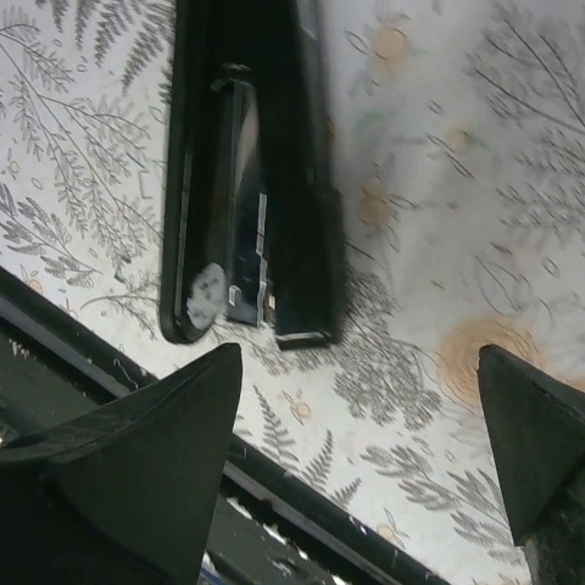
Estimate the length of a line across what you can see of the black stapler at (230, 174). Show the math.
Actual size ≈ 5.9 cm
Edge pixels: (167, 174), (328, 174)
Size in pixels = 328 - 167 = 161 px
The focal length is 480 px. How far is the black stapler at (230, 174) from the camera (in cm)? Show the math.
Depth = focal length * actual size / size in pixels = 480 * 5.9 / 161 = 17.6 cm
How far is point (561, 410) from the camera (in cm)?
9.1
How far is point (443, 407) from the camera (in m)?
0.205
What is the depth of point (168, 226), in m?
0.180
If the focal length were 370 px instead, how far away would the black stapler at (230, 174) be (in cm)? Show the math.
Depth = focal length * actual size / size in pixels = 370 * 5.9 / 161 = 13.6 cm
